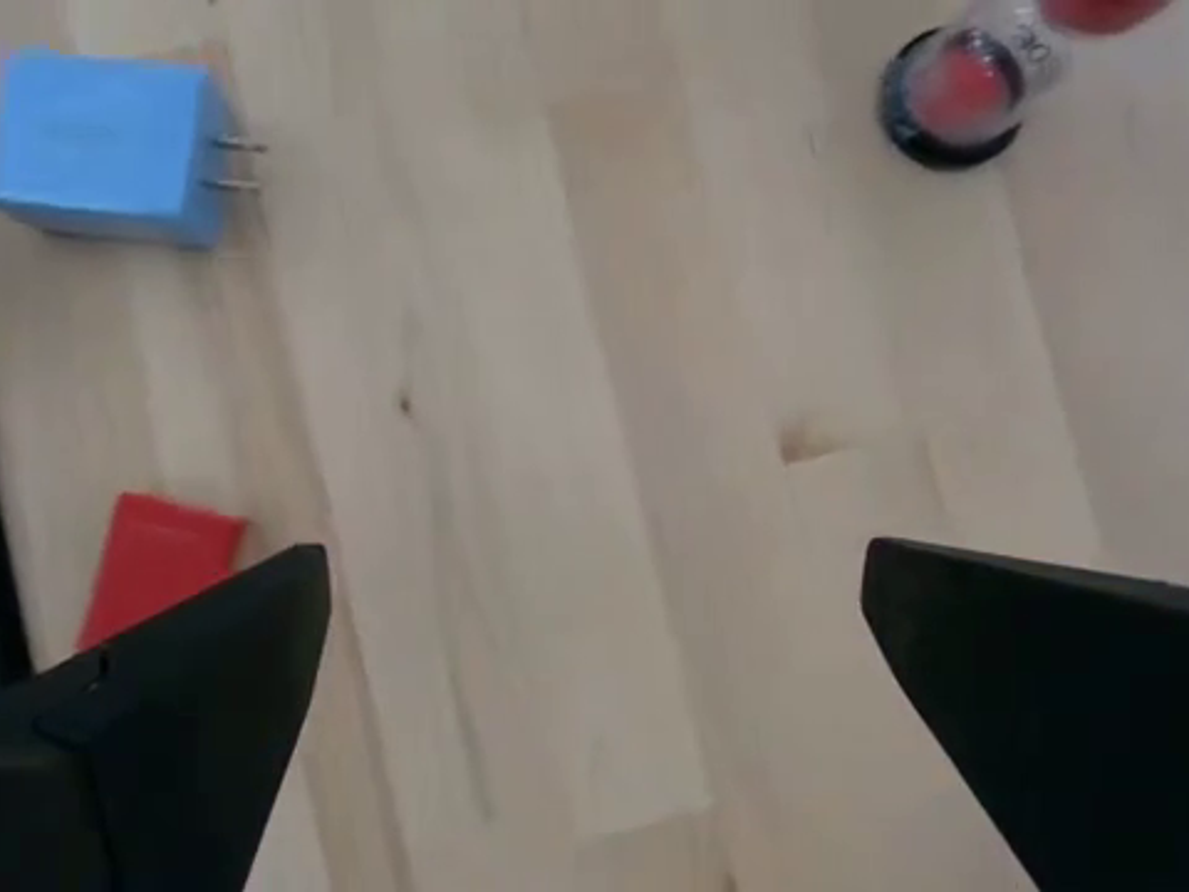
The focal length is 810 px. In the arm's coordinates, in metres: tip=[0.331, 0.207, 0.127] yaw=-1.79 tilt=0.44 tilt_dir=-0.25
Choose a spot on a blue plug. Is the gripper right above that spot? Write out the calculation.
Blue plug: at (105, 149)
Where the gripper would land: (561, 539)
Gap right in the image ≈ -0.128 m
Gap up in the image ≈ 0.108 m
Image right, in the arm's axes = (cos(yaw), sin(yaw)) = (cos(-1.79), sin(-1.79)) = (-0.217, -0.976)
Image up, in the arm's axes = (-sin(yaw), cos(yaw)) = (0.976, -0.217)
Move = gap right × image right + gap up × image up = -0.128 × (-0.217, -0.976) + 0.108 × (0.976, -0.217) = (0.133, 0.101) m
Target = tip + move = (0.331, 0.207) + (0.133, 0.101) = (0.464, 0.308) m
Length of the move = √(0.133² + 0.101²) = 0.167 m
Lined up (within 0.02 m)? 0.167 ≥ 0.02, so no
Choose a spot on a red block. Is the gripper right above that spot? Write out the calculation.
Red block: at (159, 568)
Where the gripper would land: (561, 539)
Gap right in the image ≈ -0.115 m
Gap up in the image ≈ -0.008 m
Image right, in the arm's axes = (cos(yaw), sin(yaw)) = (cos(-1.79), sin(-1.79)) = (-0.217, -0.976)
Image up, in the arm's axes = (-sin(yaw), cos(yaw)) = (0.976, -0.217)
Move = gap right × image right + gap up × image up = -0.115 × (-0.217, -0.976) + (-0.008) × (0.976, -0.217) = (0.017, 0.114) m
Target = tip + move = (0.331, 0.207) + (0.017, 0.114) = (0.348, 0.321) m
Length of the move = √(0.017² + 0.114²) = 0.115 m
Lined up (within 0.02 m)? 0.115 ≥ 0.02, so no
